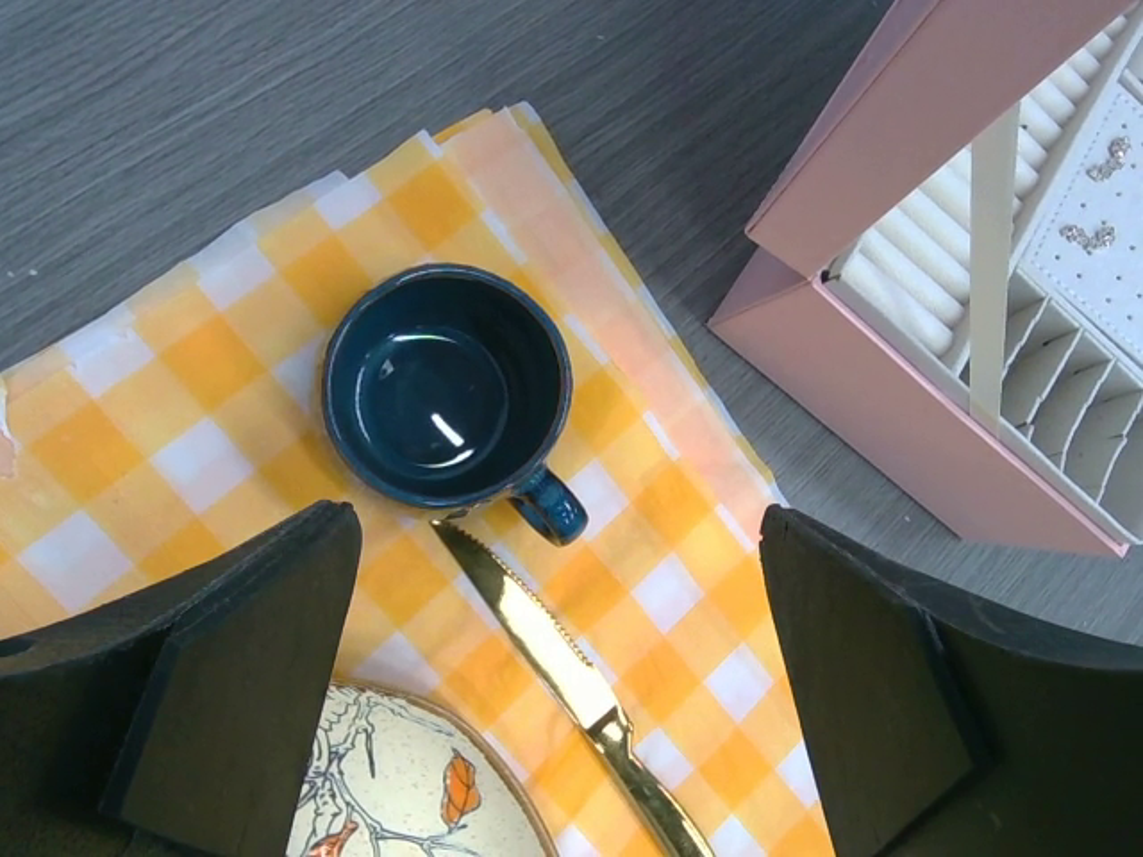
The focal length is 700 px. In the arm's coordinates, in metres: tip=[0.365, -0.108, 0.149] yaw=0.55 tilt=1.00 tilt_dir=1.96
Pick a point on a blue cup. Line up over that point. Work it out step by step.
Blue cup: pixel (447, 382)
Going straight down, the gripper lands at: (477, 513)
Offset right in the picture ~ -0.013 m
Offset up in the picture ~ 0.049 m
Picture right, in the arm's axes = (cos(yaw), sin(yaw)) = (cos(0.55), sin(0.55)) = (0.853, 0.523)
Picture up, in the arm's axes = (-sin(yaw), cos(yaw)) = (-0.523, 0.853)
Move = offset right * picture right + offset up * picture up = -0.013 * (0.853, 0.523) + 0.049 * (-0.523, 0.853) = (-0.037, 0.035) m
Target = tip + move = (0.365, -0.108) + (-0.037, 0.035) = (0.328, -0.073) m
Distance to move = sqrt((-0.037)**2 + 0.035**2) = 0.051 m
Lined up to begin with (within 0.02 m)? 0.051 >= 0.02, so no
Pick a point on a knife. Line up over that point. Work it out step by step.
Knife: pixel (574, 679)
Going straight down, the gripper lands at: (477, 513)
Offset right in the picture ~ 0.039 m
Offset up in the picture ~ -0.066 m
Picture right, in the arm's axes = (cos(yaw), sin(yaw)) = (cos(0.55), sin(0.55)) = (0.853, 0.523)
Picture up, in the arm's axes = (-sin(yaw), cos(yaw)) = (-0.523, 0.853)
Move = offset right * picture right + offset up * picture up = 0.039 * (0.853, 0.523) + (-0.066) * (-0.523, 0.853) = (0.068, -0.036) m
Target = tip + move = (0.365, -0.108) + (0.068, -0.036) = (0.433, -0.144) m
Distance to move = sqrt(0.068**2 + (-0.036)**2) = 0.077 m
Lined up to begin with (within 0.02 m)? 0.077 >= 0.02, so no
